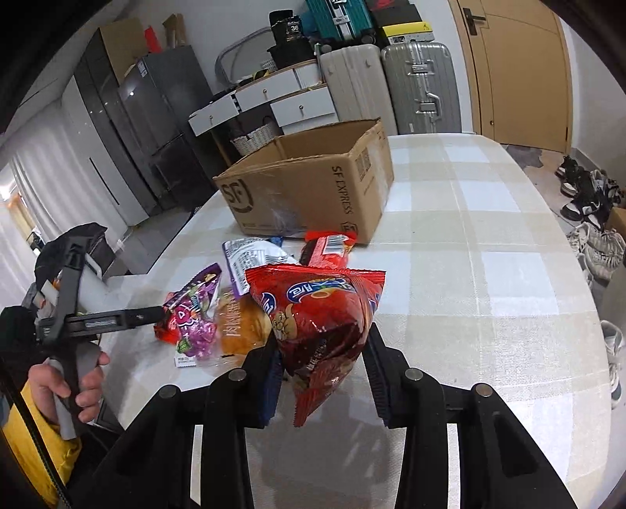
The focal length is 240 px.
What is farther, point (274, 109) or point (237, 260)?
point (274, 109)

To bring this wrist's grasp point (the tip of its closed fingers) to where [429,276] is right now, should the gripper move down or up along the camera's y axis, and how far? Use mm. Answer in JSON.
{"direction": "up", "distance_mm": 31}

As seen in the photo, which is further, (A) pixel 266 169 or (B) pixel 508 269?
(A) pixel 266 169

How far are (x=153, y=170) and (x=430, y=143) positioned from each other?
7.277ft

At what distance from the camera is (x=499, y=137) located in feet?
4.096

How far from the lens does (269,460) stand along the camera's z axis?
5.47 inches

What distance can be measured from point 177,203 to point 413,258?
2318 millimetres

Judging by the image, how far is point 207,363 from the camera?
219 mm

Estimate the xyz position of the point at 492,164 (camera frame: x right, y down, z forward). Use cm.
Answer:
(28.8, -18.3, 30.7)

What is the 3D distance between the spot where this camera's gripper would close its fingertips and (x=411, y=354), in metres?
0.085

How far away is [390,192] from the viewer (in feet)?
1.045

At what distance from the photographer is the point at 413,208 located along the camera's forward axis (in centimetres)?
28.5

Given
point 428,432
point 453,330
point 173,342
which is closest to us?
point 428,432

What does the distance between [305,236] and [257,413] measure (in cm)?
23.4

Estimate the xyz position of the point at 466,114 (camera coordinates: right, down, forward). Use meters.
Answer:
(1.010, -1.107, 1.209)

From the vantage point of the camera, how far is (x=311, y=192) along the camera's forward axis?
0.235 meters

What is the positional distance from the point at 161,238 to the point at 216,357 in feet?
6.691

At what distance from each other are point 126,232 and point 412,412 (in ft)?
11.858

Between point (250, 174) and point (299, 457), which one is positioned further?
point (250, 174)

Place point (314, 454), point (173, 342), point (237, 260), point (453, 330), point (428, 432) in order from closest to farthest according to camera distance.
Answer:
1. point (428, 432)
2. point (314, 454)
3. point (453, 330)
4. point (237, 260)
5. point (173, 342)

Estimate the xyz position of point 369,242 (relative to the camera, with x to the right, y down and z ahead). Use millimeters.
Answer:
(51, -32, 265)

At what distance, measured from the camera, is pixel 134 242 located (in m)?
2.092

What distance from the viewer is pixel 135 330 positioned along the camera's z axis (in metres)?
0.295

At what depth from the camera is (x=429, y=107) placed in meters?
0.904

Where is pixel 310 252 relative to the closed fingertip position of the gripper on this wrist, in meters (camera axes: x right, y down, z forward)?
(-0.015, -0.055, 0.111)

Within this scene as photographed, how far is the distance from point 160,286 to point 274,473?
0.352 meters

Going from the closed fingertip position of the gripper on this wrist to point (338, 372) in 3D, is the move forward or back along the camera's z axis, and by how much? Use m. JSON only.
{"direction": "back", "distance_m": 0.038}
